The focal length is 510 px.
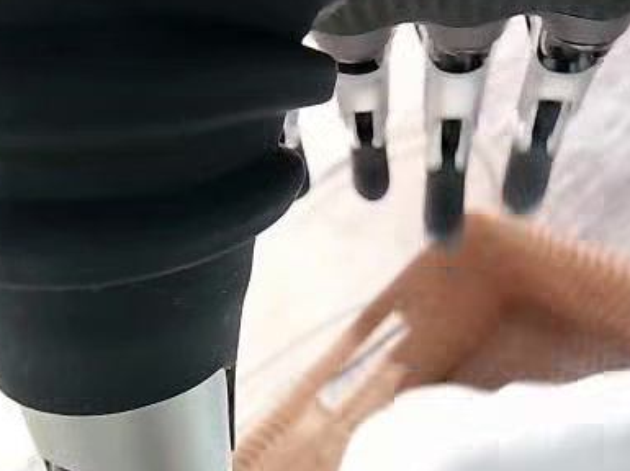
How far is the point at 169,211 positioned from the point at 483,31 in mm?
89

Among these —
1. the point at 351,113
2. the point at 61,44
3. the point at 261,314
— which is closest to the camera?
the point at 61,44

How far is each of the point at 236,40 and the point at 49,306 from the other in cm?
4.5

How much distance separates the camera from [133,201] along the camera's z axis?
70 mm

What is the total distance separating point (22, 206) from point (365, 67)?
104 mm

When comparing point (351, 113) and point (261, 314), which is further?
point (261, 314)

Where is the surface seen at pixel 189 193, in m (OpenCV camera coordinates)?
(-0.016, -0.005, 0.072)

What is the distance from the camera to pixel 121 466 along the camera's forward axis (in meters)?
0.090

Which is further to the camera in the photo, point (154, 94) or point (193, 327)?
point (193, 327)

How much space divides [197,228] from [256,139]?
0.59 inches

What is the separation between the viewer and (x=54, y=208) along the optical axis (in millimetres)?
67

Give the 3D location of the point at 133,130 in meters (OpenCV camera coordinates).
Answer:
(-0.020, -0.011, 0.063)

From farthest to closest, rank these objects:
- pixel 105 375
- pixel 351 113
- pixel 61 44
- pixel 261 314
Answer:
pixel 261 314 → pixel 351 113 → pixel 105 375 → pixel 61 44

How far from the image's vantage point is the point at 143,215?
0.069 m

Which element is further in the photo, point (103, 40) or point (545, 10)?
point (545, 10)

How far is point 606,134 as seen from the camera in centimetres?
53.8

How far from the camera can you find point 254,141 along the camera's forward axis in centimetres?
7.6

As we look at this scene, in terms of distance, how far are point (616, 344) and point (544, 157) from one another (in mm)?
204

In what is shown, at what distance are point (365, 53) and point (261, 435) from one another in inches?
8.60

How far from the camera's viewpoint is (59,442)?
8.8cm

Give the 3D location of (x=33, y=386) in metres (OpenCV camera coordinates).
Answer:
(-0.044, 0.024, 0.084)

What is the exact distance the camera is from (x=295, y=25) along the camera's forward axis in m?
0.071

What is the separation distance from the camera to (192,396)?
90 millimetres
